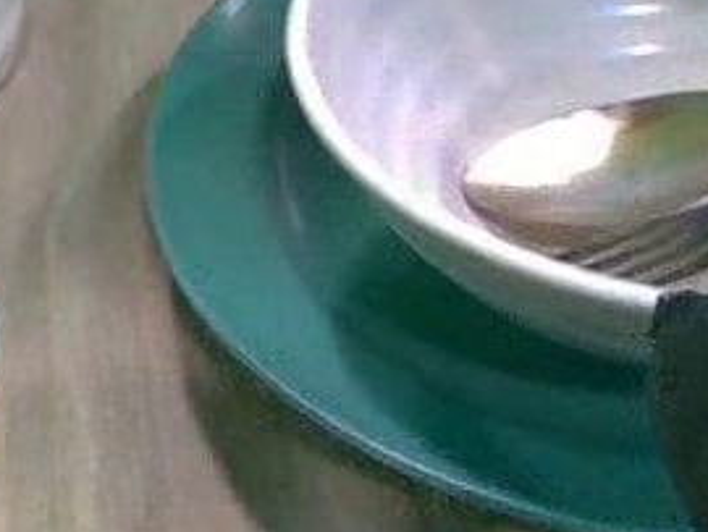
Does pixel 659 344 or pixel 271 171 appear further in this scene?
pixel 271 171

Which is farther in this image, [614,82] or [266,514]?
[614,82]

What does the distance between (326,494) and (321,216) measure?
0.203 ft

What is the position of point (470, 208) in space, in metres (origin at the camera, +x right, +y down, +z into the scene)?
(0.025, -0.013, 0.242)

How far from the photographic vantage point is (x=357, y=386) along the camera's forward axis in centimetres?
19.7

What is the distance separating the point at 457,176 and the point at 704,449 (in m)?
0.157

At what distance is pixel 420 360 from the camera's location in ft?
0.681

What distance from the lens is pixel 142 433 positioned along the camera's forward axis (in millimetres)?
226

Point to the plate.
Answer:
[268,247]

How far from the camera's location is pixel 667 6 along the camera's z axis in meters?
0.266

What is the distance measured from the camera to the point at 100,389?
0.770ft

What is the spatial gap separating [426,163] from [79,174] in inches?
4.12

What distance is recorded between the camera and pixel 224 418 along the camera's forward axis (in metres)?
0.227

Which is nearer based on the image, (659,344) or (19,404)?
(659,344)

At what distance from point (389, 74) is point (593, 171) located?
4.9 centimetres

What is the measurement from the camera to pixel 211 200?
23.6 cm

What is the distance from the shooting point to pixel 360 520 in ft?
0.686

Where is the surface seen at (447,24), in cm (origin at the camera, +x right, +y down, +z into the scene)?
(2.2, -5.8, 25.8)
